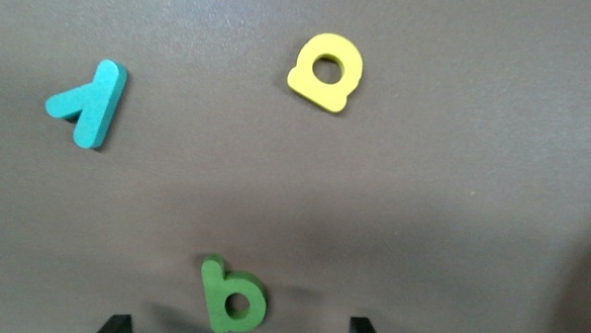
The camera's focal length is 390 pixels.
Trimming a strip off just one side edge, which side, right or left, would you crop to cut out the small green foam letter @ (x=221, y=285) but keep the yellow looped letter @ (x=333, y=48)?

left

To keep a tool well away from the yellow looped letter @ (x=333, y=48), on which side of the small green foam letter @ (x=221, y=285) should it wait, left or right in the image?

left

